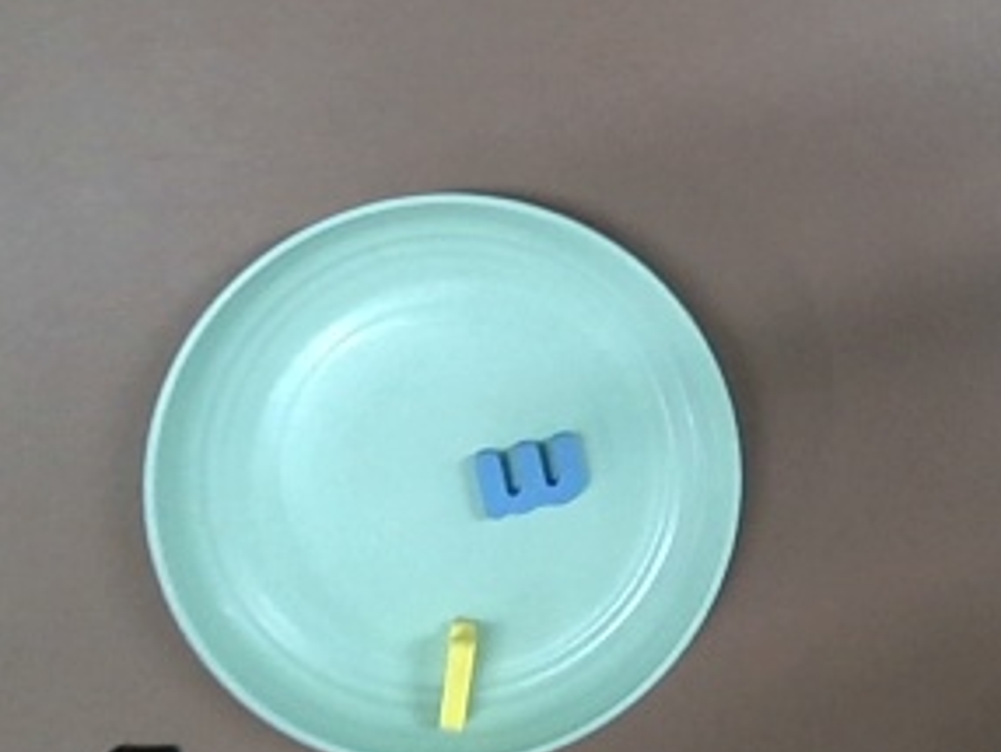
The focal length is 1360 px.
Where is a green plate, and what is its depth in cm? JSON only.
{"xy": [411, 334], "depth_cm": 47.0}
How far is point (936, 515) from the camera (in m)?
0.52
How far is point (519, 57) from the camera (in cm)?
47.4
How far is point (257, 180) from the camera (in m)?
0.46
